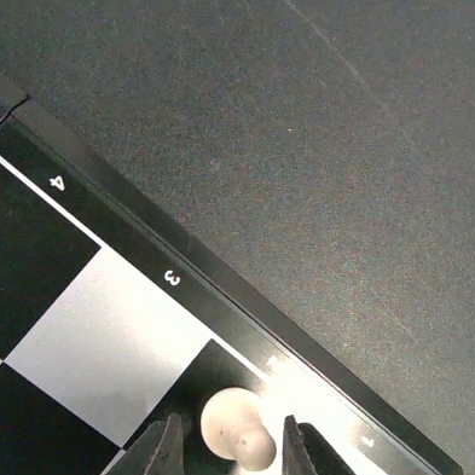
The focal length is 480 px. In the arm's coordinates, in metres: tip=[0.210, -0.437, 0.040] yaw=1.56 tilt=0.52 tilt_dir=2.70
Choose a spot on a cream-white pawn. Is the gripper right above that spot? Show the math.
Cream-white pawn: pixel (237, 426)
Where the gripper would land: (234, 447)
Error right in the image ≈ 0.002 m
Error up in the image ≈ 0.003 m
Image right, in the arm's axes = (cos(yaw), sin(yaw)) = (cos(1.56), sin(1.56)) = (0.011, 1.000)
Image up, in the arm's axes = (-sin(yaw), cos(yaw)) = (-1.000, 0.011)
Move = error right * image right + error up * image up = 0.002 * (0.011, 1.000) + 0.003 * (-1.000, 0.011) = (-0.003, 0.002) m
Target = tip + move = (0.210, -0.437) + (-0.003, 0.002) = (0.207, -0.435) m
Length of the move = sqrt((-0.003)^2 + 0.002^2) = 0.004 m
Lined up (within 0.02 m)? 0.004 < 0.02, so yes
